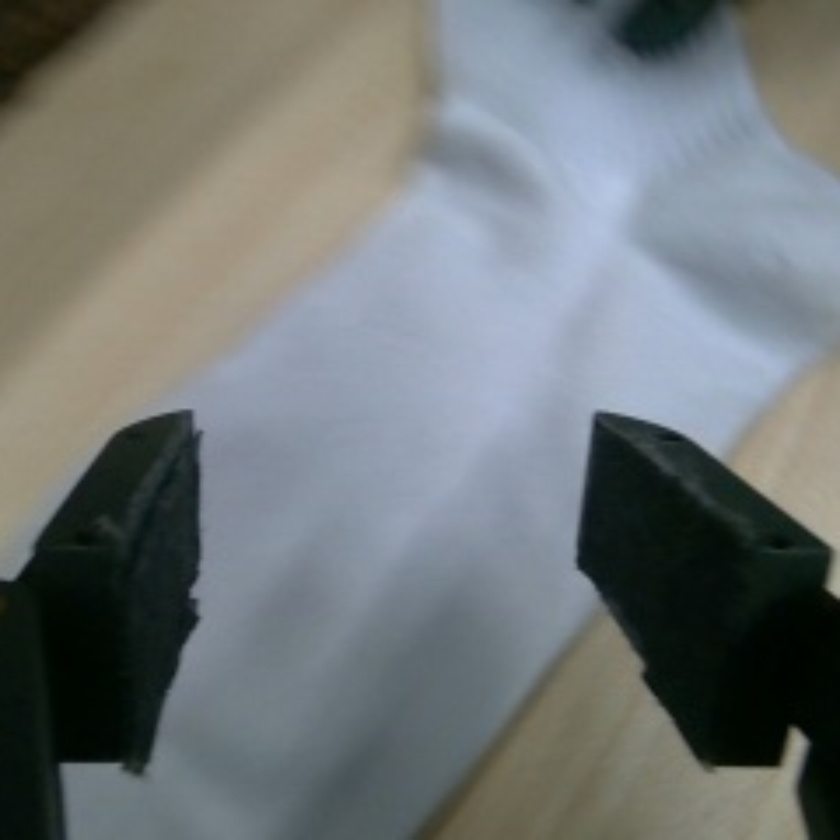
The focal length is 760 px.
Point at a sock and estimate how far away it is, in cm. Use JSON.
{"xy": [561, 299], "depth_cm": 15.2}
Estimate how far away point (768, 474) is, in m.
0.136
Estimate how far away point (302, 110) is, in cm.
17.4
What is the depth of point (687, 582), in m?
0.076
